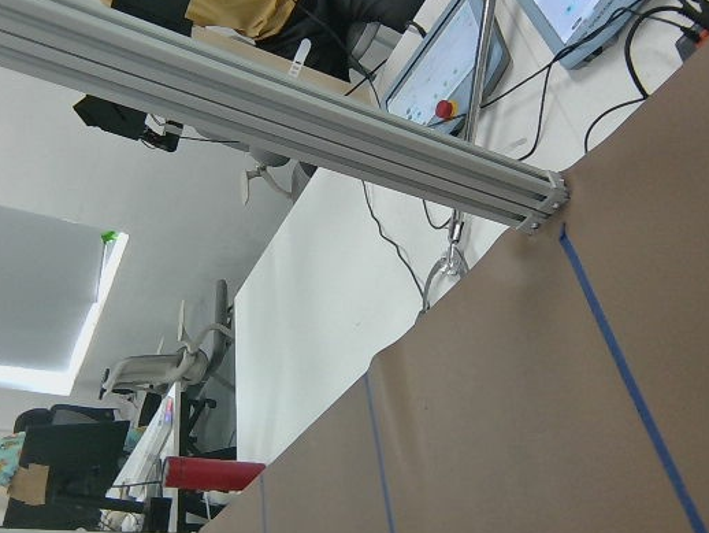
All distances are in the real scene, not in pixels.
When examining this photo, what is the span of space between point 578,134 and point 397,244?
0.410 m

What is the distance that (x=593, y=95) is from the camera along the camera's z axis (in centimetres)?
79.4

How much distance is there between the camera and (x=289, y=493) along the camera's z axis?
1080 mm

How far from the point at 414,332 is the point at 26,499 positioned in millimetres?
1828

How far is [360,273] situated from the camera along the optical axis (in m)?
1.240

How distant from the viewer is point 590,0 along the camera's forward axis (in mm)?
791

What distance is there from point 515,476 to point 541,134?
1.498ft

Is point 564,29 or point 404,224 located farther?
point 404,224

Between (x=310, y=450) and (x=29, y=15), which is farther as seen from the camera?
(x=310, y=450)

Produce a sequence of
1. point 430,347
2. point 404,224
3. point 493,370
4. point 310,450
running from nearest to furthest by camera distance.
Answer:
point 493,370 → point 430,347 → point 310,450 → point 404,224

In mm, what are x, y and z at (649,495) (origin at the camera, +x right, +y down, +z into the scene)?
(236, 183, 513)

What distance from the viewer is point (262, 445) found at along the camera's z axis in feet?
4.897

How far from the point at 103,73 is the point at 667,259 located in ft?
1.564

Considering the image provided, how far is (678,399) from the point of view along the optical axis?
0.508 m

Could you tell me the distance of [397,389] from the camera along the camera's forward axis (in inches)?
33.64

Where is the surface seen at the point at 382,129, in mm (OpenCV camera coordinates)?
(24, -118, 543)

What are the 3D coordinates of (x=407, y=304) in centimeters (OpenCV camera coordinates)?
(8.9, 6.5, 107.0)

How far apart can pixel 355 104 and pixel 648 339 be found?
319 mm

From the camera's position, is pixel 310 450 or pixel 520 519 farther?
pixel 310 450

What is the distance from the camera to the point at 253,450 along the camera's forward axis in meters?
1.527

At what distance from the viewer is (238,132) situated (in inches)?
20.52

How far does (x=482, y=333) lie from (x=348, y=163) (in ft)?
0.917

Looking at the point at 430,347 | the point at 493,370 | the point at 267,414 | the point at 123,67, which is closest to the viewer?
the point at 123,67
